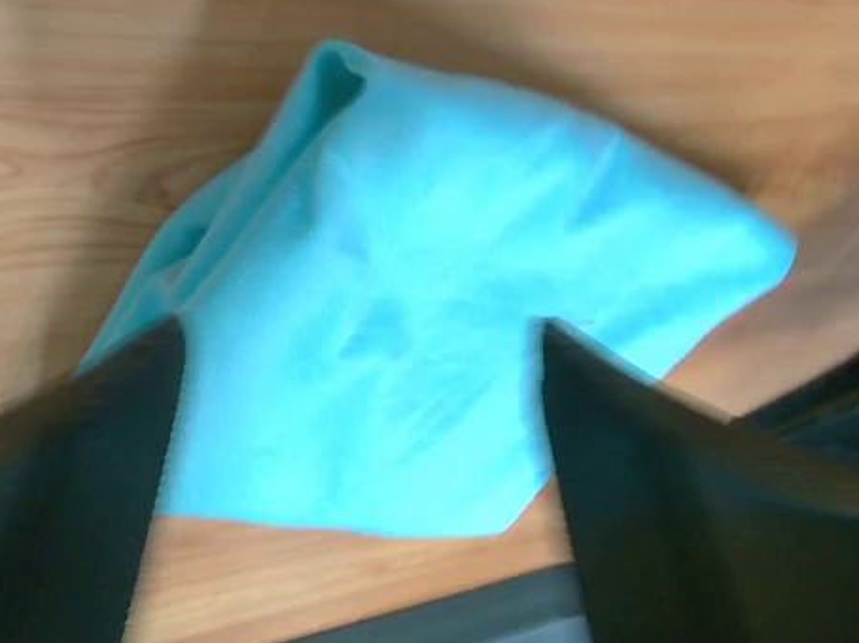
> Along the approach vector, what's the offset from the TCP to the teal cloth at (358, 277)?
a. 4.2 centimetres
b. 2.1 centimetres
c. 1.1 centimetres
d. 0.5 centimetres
a.
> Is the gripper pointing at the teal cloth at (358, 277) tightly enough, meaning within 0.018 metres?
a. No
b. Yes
a.
